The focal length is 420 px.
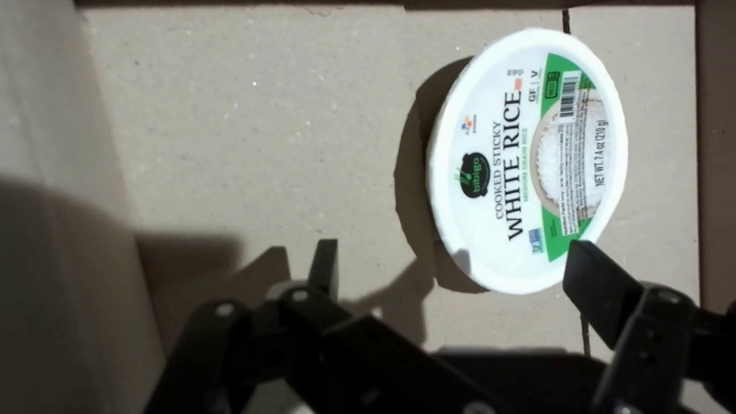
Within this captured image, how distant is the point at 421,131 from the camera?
8.65 inches

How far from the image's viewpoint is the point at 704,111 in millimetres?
324

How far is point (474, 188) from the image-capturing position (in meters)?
0.21

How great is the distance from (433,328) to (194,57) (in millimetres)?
179

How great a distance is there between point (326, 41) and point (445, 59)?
67 millimetres

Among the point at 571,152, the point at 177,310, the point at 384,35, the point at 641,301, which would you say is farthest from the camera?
the point at 571,152

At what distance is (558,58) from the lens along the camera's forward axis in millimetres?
216

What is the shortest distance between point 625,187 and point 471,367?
262 millimetres

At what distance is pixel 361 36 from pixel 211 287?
13.4 centimetres

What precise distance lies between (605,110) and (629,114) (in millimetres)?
69

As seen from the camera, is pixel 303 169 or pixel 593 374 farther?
pixel 303 169

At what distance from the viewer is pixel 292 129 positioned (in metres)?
0.19

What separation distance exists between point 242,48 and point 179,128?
0.04m

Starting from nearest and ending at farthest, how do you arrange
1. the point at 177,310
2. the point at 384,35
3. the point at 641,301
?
the point at 641,301
the point at 177,310
the point at 384,35

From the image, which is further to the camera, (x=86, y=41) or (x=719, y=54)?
(x=719, y=54)

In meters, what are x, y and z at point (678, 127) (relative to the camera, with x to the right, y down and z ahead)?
(0.228, -0.061, 0.313)

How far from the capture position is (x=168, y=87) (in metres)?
0.17

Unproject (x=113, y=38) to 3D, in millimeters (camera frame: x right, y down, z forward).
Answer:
(-96, -64, 158)

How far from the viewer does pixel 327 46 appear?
19.3 centimetres

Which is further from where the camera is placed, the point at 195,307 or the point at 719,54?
the point at 719,54

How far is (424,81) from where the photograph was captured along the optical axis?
8.60 inches

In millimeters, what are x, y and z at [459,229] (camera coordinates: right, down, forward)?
(43, 10, 205)

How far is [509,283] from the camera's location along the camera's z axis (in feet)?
0.73
